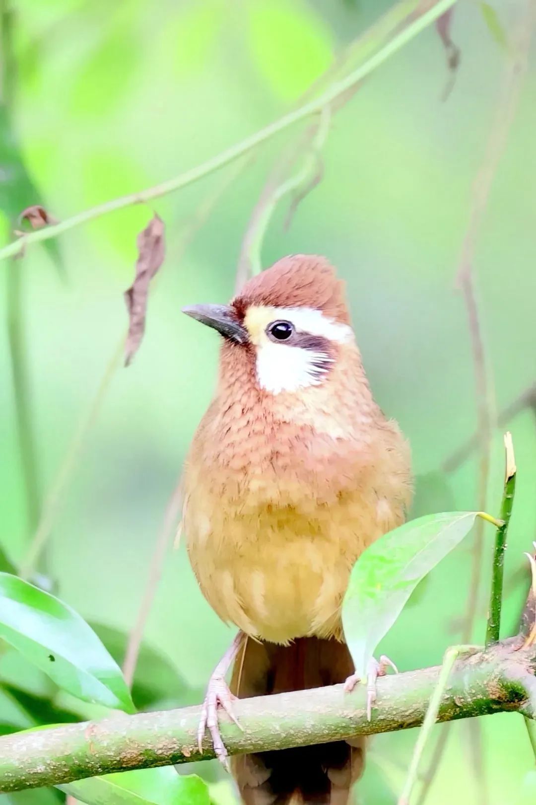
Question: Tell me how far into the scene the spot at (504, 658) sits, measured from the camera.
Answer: 35.1 cm

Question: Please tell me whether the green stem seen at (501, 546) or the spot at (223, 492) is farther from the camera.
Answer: The spot at (223, 492)

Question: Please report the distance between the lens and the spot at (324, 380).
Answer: 43.4 cm

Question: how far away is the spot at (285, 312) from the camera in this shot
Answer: 43.4 cm

